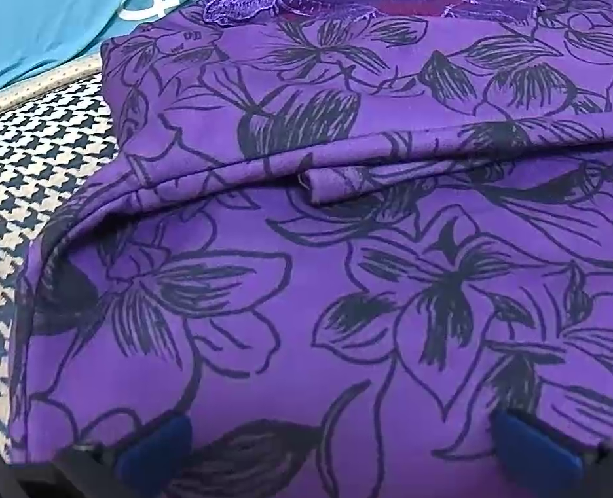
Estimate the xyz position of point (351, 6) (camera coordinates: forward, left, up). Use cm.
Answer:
(31.6, -2.8, 17.3)

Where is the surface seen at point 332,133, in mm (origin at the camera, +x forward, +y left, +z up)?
(210, -11, 51)

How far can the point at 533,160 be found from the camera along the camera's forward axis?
218mm

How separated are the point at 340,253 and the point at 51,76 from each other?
35.1 centimetres

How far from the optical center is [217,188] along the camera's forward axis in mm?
215

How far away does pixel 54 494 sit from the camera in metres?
0.08

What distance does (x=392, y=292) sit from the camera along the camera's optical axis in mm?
182

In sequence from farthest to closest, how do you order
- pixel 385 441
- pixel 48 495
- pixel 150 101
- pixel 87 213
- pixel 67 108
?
1. pixel 67 108
2. pixel 150 101
3. pixel 87 213
4. pixel 385 441
5. pixel 48 495

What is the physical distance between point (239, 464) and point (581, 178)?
19.5cm

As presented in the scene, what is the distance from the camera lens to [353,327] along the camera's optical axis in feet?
0.57

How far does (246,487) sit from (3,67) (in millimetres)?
461

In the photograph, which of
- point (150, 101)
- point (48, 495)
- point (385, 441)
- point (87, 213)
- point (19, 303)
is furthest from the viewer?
point (150, 101)

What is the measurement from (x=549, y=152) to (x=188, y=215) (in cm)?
17.6

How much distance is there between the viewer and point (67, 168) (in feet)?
0.94

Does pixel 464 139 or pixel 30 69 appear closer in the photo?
pixel 464 139

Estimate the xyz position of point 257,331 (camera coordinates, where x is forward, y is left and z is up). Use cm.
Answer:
(17.7, 1.8, -3.0)

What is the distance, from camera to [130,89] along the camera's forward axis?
0.25 meters

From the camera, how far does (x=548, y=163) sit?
0.705 feet

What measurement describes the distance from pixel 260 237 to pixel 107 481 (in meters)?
0.14

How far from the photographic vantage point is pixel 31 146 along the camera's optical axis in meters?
0.32

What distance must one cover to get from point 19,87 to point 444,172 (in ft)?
1.29

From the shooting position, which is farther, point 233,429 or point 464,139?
point 464,139

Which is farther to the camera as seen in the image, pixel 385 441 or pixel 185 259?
pixel 185 259
